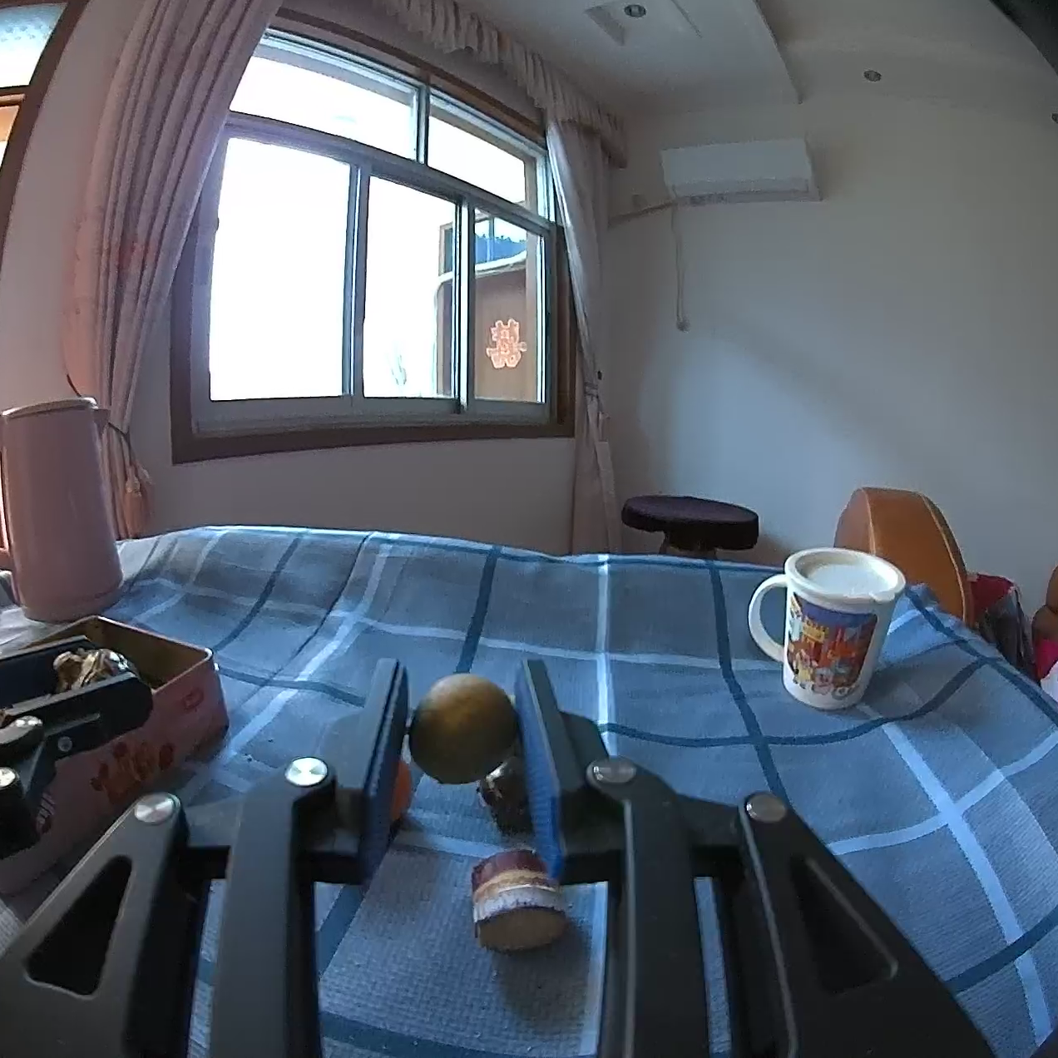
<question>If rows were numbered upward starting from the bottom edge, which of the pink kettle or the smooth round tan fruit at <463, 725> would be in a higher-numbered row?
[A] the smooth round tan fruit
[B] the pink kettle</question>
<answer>B</answer>
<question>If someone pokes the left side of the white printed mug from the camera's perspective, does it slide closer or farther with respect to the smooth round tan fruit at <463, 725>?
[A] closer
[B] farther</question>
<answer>B</answer>
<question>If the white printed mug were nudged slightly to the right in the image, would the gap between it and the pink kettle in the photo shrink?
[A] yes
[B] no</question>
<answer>B</answer>
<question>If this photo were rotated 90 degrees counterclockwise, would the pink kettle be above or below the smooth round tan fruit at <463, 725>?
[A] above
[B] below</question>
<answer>B</answer>
